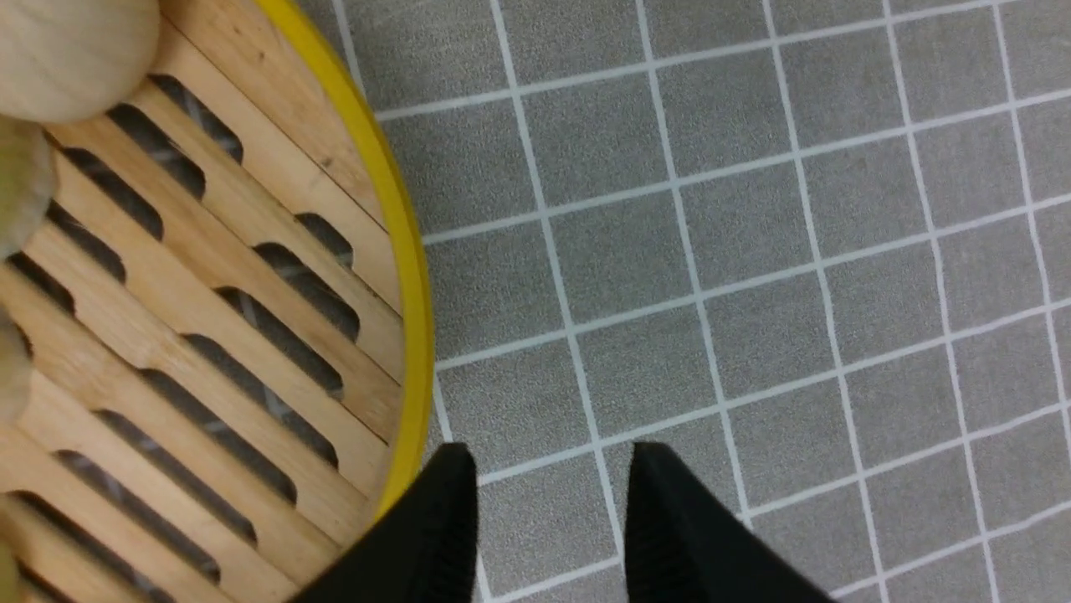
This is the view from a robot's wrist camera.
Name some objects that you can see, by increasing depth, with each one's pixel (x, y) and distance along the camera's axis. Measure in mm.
1. beige round food: [61, 60]; 159 mm
2. beige round food: [28, 184]; 180 mm
3. beige round food: [15, 364]; 183 mm
4. round bamboo tray: [221, 304]; 198 mm

